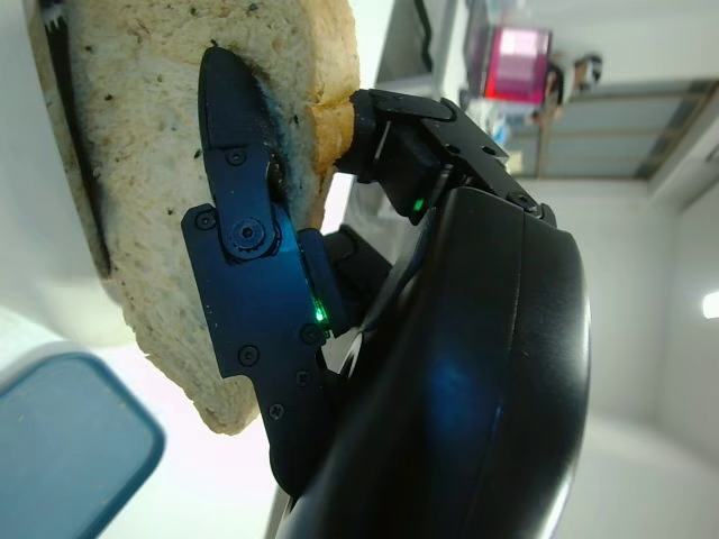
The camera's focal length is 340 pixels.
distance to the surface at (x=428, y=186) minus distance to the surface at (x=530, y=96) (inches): -47
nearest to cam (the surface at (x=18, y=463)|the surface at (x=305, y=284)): surface at (x=305, y=284)
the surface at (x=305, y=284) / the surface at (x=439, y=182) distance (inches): 2
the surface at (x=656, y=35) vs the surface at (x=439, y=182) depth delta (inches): 79
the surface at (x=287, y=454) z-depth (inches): 3
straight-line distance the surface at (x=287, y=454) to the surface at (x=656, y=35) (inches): 128
